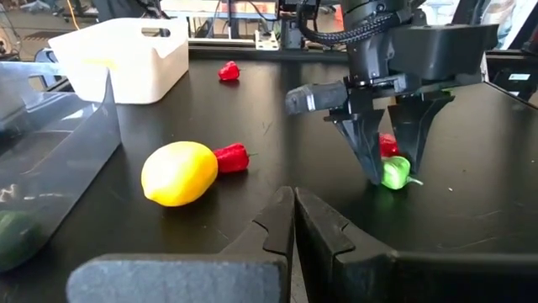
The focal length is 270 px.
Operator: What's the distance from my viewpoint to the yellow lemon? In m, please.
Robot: 0.205m
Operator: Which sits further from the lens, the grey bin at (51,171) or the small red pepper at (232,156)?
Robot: the small red pepper
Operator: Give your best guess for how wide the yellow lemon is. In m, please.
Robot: 0.060m
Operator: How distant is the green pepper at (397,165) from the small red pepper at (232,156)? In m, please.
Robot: 0.154m
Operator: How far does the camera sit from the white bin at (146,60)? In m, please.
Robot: 0.359m
